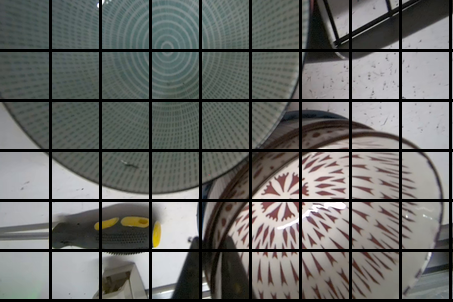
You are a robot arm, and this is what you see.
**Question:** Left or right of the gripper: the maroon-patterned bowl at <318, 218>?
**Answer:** Right, no doubt.

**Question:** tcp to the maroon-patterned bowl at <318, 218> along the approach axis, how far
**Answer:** Looks like 4.3 centimeters.

